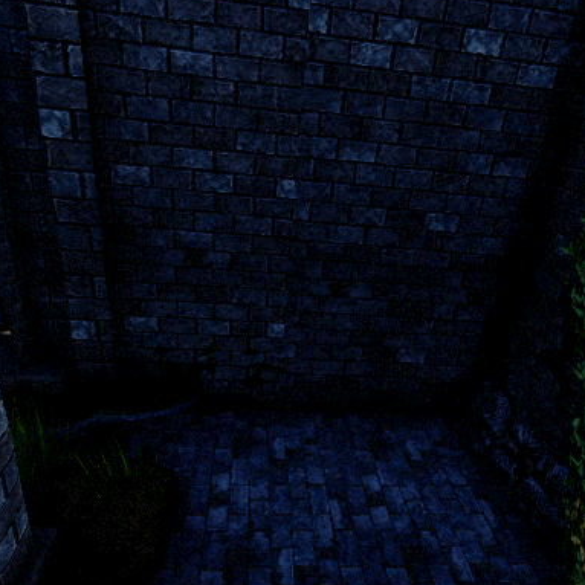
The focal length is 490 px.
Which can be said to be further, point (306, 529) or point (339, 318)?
point (339, 318)

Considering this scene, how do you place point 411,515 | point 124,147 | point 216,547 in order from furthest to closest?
point 124,147, point 411,515, point 216,547

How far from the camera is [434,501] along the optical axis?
450cm

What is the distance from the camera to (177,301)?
17.0ft

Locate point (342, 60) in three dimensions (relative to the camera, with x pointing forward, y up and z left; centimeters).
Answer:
(449, 194, -45)

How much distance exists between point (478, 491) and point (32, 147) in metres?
5.29

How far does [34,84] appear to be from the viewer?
4.39 meters

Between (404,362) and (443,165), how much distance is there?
2177 mm

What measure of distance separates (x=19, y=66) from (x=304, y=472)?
14.3 feet

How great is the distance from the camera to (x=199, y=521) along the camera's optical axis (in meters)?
4.09

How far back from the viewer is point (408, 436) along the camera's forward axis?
17.9ft

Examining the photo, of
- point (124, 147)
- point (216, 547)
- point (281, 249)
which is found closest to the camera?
point (216, 547)

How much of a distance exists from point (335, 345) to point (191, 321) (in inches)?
63.0

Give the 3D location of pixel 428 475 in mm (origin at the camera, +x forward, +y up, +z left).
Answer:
(4851, -1939, -1436)

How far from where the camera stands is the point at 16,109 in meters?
4.49

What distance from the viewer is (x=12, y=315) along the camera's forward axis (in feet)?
15.9

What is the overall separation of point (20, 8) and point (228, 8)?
63.2 inches

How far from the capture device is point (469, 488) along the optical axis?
4.72 m

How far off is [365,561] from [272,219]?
325cm

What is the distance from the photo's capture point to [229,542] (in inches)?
153

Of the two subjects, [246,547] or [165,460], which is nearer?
[246,547]

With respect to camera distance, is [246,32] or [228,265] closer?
[246,32]

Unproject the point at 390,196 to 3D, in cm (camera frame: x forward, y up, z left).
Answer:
(492, 90, -97)
